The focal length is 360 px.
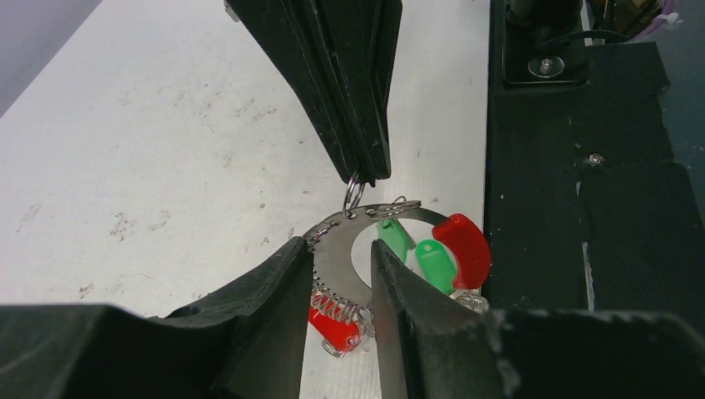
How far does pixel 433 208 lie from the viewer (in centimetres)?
29.2

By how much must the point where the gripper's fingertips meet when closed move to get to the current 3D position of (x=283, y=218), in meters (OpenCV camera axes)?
(-0.054, -0.004, 0.172)

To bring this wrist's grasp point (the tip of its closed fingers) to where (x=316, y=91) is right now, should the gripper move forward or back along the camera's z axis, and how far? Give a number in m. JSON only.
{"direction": "back", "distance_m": 0.033}

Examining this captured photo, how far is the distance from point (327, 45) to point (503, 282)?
0.685 feet

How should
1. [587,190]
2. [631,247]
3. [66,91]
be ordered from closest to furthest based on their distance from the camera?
[631,247] < [587,190] < [66,91]

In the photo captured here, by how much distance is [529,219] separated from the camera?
10.52 inches

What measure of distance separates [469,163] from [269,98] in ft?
0.778

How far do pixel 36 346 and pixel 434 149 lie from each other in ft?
1.028

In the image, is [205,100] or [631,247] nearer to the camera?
[631,247]

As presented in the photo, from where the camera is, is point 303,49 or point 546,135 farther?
point 546,135

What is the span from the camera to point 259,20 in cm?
10.6

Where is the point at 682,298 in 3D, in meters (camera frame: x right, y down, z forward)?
(0.204, 0.058, 0.218)

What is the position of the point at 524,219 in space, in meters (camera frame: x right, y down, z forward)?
(0.130, 0.012, 0.268)

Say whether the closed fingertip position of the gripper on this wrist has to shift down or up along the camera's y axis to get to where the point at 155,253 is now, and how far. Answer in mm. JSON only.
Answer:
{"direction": "down", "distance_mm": 30}

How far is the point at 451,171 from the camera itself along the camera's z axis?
1.001ft

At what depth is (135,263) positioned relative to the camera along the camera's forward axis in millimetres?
338

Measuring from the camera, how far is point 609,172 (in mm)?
270

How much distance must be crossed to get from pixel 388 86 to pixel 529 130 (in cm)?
21.7

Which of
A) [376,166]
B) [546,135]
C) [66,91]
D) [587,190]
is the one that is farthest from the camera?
[66,91]

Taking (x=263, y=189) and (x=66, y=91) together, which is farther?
(x=66, y=91)

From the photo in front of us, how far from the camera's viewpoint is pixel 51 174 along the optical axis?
442 mm

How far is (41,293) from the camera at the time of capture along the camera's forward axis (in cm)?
34.6

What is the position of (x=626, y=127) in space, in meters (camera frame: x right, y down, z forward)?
(0.221, -0.061, 0.285)

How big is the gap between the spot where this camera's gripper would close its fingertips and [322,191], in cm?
18.1

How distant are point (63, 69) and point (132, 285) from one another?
47.3 cm

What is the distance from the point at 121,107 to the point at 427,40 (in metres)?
0.405

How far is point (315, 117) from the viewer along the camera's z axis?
0.400 ft
